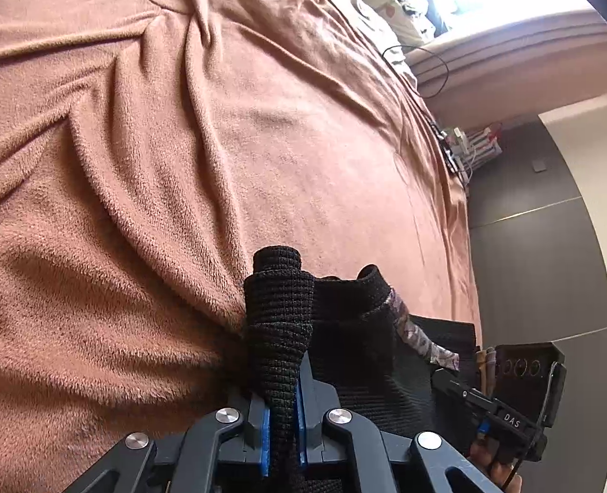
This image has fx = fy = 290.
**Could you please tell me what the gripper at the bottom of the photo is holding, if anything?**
Black ribbed fabric

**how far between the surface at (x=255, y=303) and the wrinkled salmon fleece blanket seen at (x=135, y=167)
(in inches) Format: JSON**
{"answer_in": 3.2}

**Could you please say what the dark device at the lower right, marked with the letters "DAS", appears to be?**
Another hand-held gripper

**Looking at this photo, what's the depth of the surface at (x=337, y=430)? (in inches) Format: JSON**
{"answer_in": 2.8}

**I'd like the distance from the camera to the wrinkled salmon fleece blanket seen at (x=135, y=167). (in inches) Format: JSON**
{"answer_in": 4.4}

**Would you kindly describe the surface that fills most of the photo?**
It is a soft, wrinkled, pinkish-brown fleecy cloth.

